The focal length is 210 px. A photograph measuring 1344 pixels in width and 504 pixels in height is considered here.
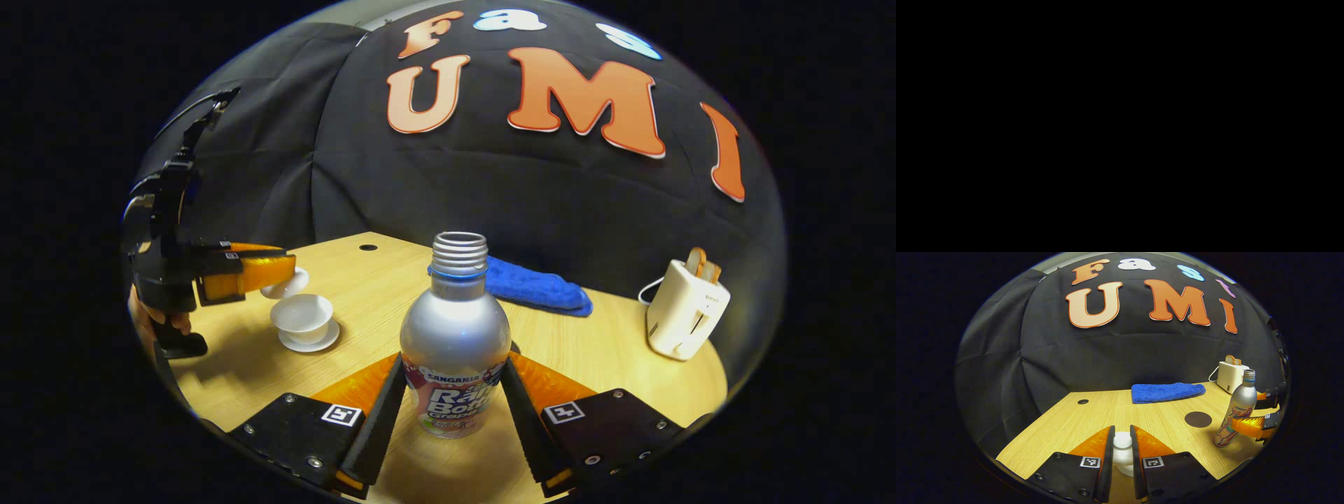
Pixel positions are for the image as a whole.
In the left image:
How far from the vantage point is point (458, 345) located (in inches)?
3.51

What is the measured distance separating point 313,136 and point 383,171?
0.34 metres

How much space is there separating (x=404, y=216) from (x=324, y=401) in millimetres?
556

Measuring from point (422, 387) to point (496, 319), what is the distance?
0.06 metres

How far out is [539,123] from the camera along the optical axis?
28.0 cm

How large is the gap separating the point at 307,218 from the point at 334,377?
2.324 feet

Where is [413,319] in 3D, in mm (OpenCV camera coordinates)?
(-17, 28, 100)

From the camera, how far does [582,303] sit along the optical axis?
0.32 m

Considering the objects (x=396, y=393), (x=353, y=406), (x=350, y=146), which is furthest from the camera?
(x=350, y=146)

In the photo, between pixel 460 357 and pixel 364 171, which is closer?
pixel 460 357

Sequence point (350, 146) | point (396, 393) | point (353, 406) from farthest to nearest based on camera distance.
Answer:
point (350, 146)
point (396, 393)
point (353, 406)

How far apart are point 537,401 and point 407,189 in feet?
1.84

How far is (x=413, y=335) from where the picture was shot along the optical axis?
0.10 m

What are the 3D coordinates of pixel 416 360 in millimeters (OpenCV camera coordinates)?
(-16, 51, 96)

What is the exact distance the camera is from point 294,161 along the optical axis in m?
0.47

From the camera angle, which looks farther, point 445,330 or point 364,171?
point 364,171

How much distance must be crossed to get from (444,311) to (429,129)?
50.6 cm

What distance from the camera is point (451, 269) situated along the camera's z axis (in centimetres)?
9.0

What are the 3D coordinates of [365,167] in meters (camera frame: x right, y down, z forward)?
(-0.239, -0.330, 0.500)

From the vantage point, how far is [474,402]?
104 mm

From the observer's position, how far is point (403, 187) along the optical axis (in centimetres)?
52.0

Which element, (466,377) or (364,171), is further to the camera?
(364,171)

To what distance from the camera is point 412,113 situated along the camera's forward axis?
0.37 metres
